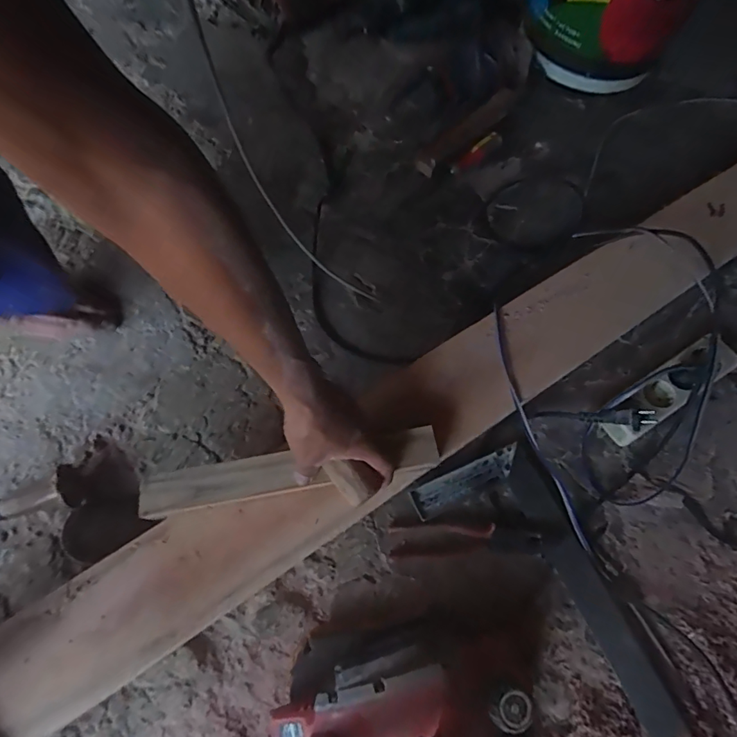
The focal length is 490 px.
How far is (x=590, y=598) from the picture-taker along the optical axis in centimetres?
56.4

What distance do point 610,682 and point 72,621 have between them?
57.9 cm

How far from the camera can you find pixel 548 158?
86.2 cm

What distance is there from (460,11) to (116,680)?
1.177 meters

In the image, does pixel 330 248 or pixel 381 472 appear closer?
pixel 381 472

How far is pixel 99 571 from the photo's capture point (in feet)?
1.751

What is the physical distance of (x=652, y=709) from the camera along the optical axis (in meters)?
0.516

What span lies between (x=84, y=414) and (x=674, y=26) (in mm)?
1101

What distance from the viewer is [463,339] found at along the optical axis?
63.0 centimetres

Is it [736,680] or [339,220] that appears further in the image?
[339,220]

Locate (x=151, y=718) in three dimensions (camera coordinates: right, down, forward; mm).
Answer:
(-241, 387, 543)

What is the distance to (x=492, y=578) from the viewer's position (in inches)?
23.06

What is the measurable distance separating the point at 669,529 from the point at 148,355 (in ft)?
2.392

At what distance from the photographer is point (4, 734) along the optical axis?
47.5cm

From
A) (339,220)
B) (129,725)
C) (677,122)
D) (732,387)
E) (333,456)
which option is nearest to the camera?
(333,456)

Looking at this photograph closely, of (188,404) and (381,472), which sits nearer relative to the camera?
(381,472)

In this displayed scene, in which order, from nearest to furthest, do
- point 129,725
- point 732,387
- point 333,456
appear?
point 333,456 → point 129,725 → point 732,387

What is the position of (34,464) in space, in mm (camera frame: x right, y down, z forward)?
(-446, 128, 655)

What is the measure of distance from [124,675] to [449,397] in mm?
458

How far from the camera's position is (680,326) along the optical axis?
72.6 centimetres

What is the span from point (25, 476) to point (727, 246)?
3.384ft

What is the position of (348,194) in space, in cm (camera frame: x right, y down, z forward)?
(-3.5, -30.0, 84.4)

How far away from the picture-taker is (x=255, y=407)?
67.3 centimetres
